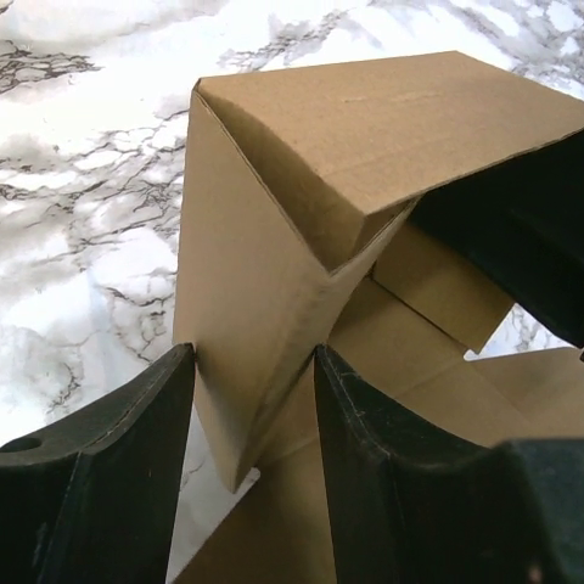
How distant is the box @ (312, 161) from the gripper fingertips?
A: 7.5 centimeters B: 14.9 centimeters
A
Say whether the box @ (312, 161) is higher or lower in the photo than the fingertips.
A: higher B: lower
A
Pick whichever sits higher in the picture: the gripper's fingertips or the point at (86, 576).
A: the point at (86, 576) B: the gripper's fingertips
B
